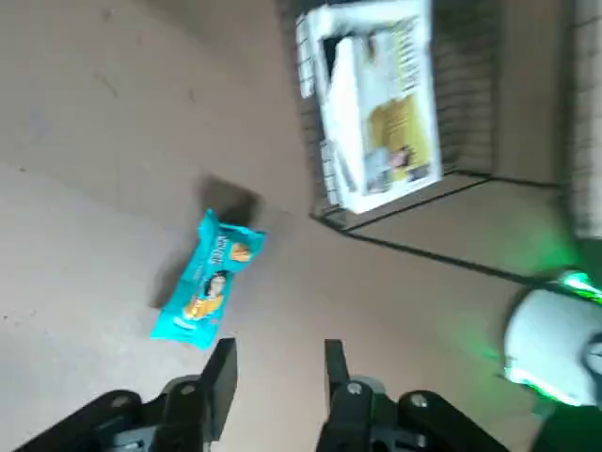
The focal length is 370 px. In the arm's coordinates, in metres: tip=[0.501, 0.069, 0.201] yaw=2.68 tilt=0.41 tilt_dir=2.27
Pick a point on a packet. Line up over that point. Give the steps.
Packet: pixel (208, 282)
Where the gripper would land: (223, 251)
Offset right in the picture ≈ -0.014 m
Offset up in the picture ≈ -0.024 m
Picture right, in the arm's axes = (cos(yaw), sin(yaw)) = (cos(2.68), sin(2.68)) = (-0.895, 0.445)
Picture up, in the arm's axes = (-sin(yaw), cos(yaw)) = (-0.445, -0.895)
Move = offset right · picture right + offset up · picture up = -0.014 · (-0.895, 0.445) + (-0.024) · (-0.445, -0.895) = (0.023, 0.015) m
Target = tip + move = (0.501, 0.069) + (0.023, 0.015) = (0.524, 0.084) m
Distance to move = √(0.023² + 0.015²) = 0.027 m
Lined up before the move (within 0.02 m)? 0.027 ≥ 0.02, so no
